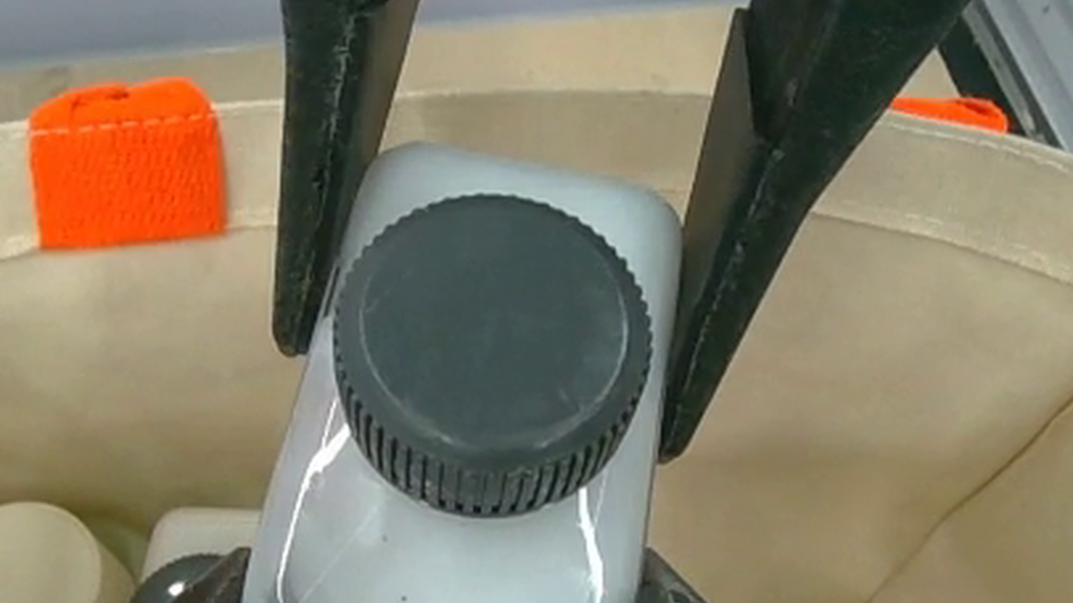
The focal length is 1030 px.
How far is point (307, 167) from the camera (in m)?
0.126
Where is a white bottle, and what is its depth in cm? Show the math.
Position in the image: (447, 554)
Endpoints: (295, 411), (650, 480)
Span in the image = sqrt((650 - 295)^2 + (480 - 411)^2) = 362 px
Physical span: about 4.3 cm
Distance = focal length * physical span / span in the image = 1030 * 4.3 / 362 = 12.2 cm
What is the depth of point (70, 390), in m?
0.260
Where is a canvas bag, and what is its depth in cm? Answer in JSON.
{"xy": [981, 474], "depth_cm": 31.7}
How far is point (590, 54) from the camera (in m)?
0.587
